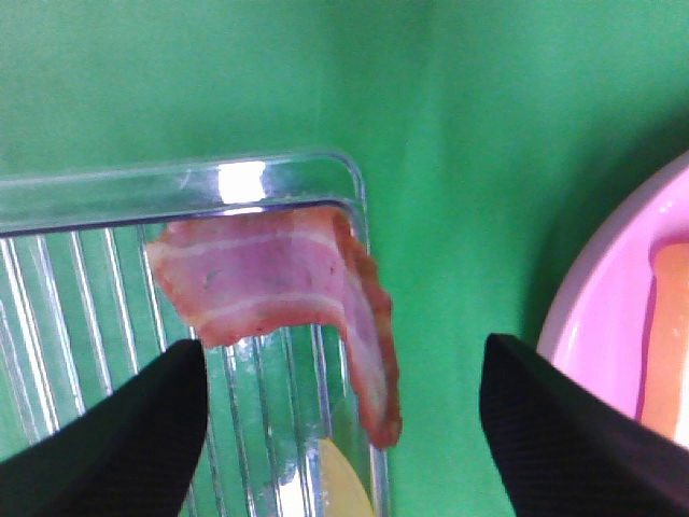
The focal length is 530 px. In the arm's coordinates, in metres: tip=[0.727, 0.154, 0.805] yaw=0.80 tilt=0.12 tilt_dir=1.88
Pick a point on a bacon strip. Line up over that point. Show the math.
Bacon strip: at (242, 275)
Going straight down, the gripper lands at: (329, 283)
Error right in the image ≈ -0.030 m
Error up in the image ≈ 0.002 m
Image right, in the arm's axes = (cos(yaw), sin(yaw)) = (cos(0.80), sin(0.80)) = (0.697, 0.717)
Image up, in the arm's axes = (-sin(yaw), cos(yaw)) = (-0.717, 0.697)
Move = error right × image right + error up × image up = -0.030 × (0.697, 0.717) + 0.002 × (-0.717, 0.697) = (-0.022, -0.020) m
Goal = tip + move = (0.727, 0.154) + (-0.022, -0.020) = (0.705, 0.134) m
Distance to move = √((-0.022)² + (-0.020)²) = 0.030 m
Lined up before the move (within 0.02 m)? 0.030 ≥ 0.02, so no
